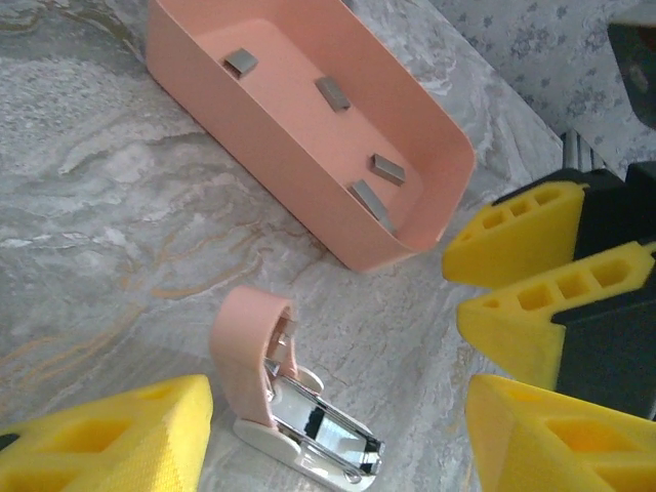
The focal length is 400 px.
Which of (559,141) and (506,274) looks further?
(559,141)

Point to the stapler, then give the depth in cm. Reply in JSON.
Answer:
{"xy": [251, 343], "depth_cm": 10.0}

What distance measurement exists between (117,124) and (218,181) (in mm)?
51

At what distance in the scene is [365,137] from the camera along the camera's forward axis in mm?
278

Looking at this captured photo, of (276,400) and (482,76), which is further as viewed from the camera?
(482,76)

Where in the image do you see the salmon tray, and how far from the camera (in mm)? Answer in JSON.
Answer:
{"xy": [257, 134], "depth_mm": 185}

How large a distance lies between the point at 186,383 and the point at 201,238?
4.18 inches

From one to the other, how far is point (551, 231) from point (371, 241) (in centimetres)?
7.8

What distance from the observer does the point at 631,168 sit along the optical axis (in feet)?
0.521

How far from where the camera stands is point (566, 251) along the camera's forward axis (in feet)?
0.568

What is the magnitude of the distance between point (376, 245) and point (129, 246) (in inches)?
4.22

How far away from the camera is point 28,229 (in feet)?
0.472

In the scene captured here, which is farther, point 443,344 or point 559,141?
point 559,141

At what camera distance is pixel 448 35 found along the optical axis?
0.462 metres

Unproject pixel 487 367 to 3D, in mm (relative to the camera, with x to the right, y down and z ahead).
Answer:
(95, 75, 247)

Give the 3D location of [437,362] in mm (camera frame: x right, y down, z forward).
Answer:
(58, 65, 225)

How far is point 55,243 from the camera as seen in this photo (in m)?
0.147

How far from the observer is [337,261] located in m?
0.218

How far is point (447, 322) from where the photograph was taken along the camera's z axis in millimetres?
245
